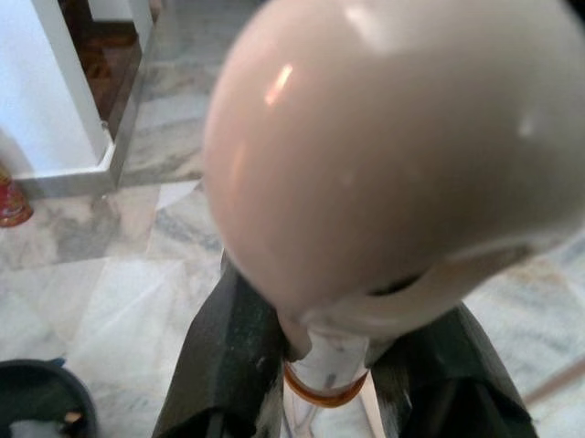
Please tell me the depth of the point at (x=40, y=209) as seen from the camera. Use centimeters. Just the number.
116.6
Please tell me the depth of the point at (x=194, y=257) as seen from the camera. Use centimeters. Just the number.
104.2
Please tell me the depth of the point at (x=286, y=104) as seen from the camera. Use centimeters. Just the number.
6.2
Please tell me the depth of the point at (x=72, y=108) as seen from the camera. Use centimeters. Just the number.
103.4
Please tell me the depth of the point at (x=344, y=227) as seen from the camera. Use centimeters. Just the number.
6.0
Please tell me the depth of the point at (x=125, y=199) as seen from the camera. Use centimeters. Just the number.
121.0
